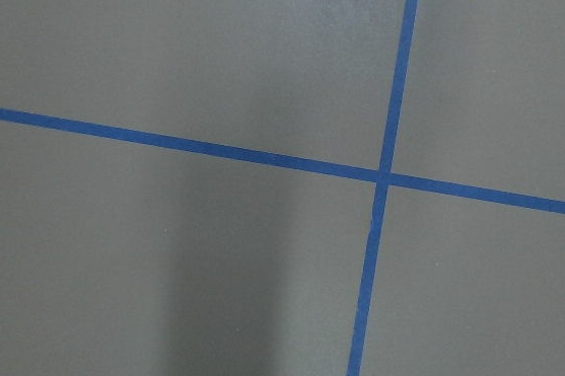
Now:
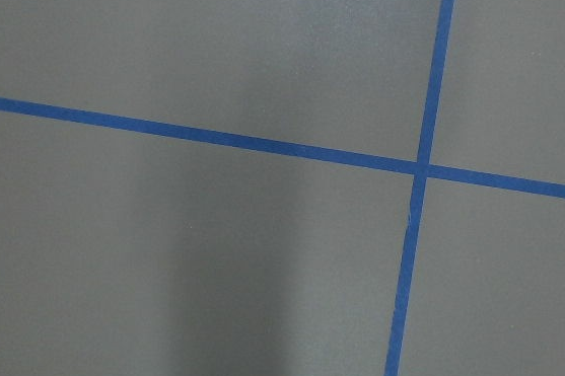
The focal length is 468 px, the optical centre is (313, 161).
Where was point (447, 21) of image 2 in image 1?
[408, 40]
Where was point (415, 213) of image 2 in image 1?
[377, 219]
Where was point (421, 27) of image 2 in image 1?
[384, 46]
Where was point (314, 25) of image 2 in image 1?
[285, 43]
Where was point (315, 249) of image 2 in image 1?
[283, 253]
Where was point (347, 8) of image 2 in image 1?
[315, 27]
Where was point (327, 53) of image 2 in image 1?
[296, 68]
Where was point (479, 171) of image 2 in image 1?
[437, 180]
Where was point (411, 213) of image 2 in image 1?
[373, 219]
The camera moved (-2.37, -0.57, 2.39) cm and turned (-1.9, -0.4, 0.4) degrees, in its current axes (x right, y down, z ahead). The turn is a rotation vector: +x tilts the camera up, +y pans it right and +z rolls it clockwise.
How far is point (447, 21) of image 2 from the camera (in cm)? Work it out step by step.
Same point in image 1: (408, 40)
Lens distortion: small
With the camera's turn undone = (408, 40) rotated by (1.9, 0.4, -0.4) degrees = (411, 22)
Disparity in x = 411 − 447 = -36 px
Pixels from centre = 411 − 313 = 98 px
Depth = (focal length × move right − pixels from centre × move ahead) ÷ disparity = (468 × (-2.37) − 98 × 2.39) ÷ (-36) = (-1109.16 − 234.22) ÷ (-36) = -1343.38 ÷ (-36) = 37.3 cm
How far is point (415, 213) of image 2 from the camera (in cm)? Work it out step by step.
Same point in image 1: (377, 219)
Lens distortion: small
With the camera's turn undone = (377, 219) rotated by (1.9, 0.4, -0.4) degrees = (380, 203)
Disparity in x = 380 − 415 = -35 px
Pixels from centre = 380 − 313 = 67 px
Depth = (focal length × move right − pixels from centre × move ahead) ÷ disparity = (468 × (-2.37) − 67 × 2.39) ÷ (-35) = (-1109.16 − 160.13) ÷ (-35) = -1269.29 ÷ (-35) = 36.3 cm
